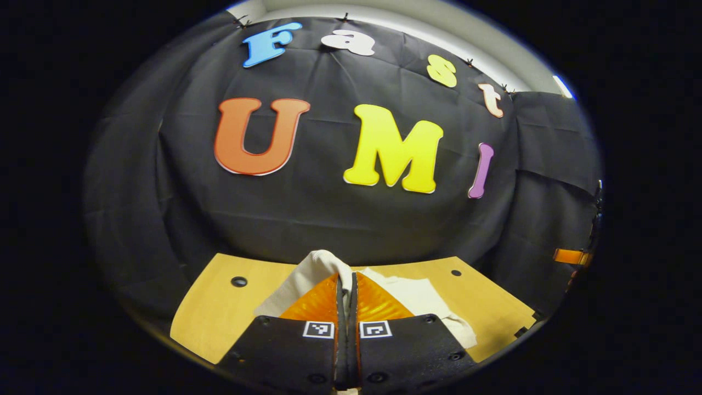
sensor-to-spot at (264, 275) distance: 45.8 cm.
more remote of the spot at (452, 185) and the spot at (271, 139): The spot at (452, 185).
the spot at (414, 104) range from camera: 50.2 cm.
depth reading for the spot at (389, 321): 6.2 cm.
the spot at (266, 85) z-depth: 40.5 cm.
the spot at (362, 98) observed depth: 46.9 cm.
